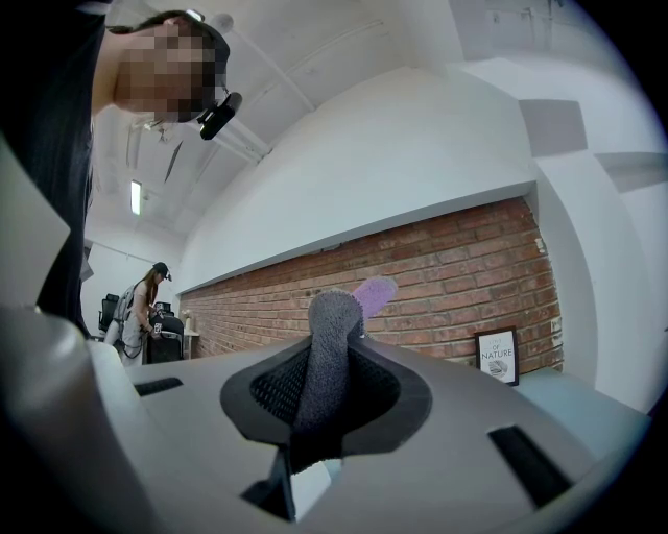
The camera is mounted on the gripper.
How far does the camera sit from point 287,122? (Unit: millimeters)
approx. 1489 mm
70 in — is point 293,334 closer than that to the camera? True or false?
true
